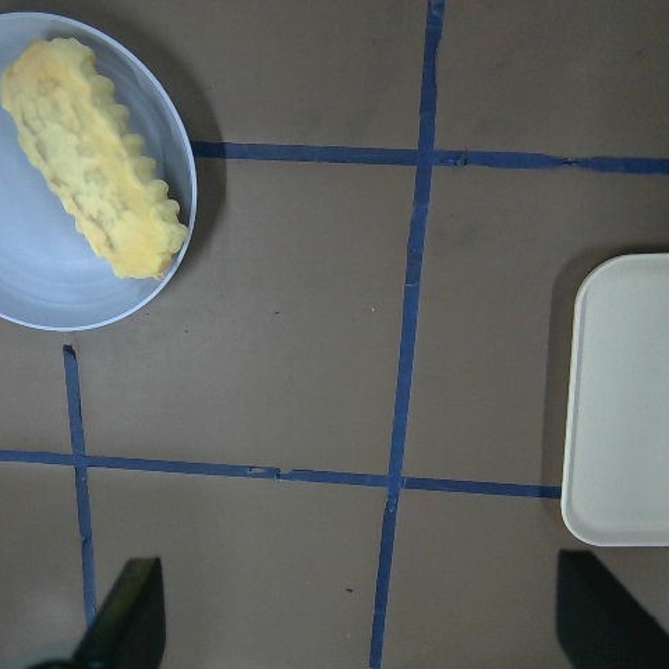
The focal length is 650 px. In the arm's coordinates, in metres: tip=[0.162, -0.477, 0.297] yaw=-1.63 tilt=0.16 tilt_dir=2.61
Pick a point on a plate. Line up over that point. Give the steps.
Plate: pixel (657, 474)
Going straight down, the gripper lands at: (357, 307)
Gap right in the picture: about 0.217 m
Gap up in the picture: about -0.127 m
Picture right, in the arm's axes = (cos(yaw), sin(yaw)) = (cos(-1.63), sin(-1.63)) = (-0.059, -0.998)
Picture up, in the arm's axes = (-sin(yaw), cos(yaw)) = (0.998, -0.059)
Move = gap right * picture right + gap up * picture up = 0.217 * (-0.059, -0.998) + (-0.127) * (0.998, -0.059) = (-0.140, -0.209) m
Goal = tip + move = (0.162, -0.477) + (-0.140, -0.209) = (0.022, -0.686) m
Distance to move = sqrt((-0.140)^2 + (-0.209)^2) = 0.252 m
Lined up to begin with (within 0.02 m)? 0.252 >= 0.02, so no
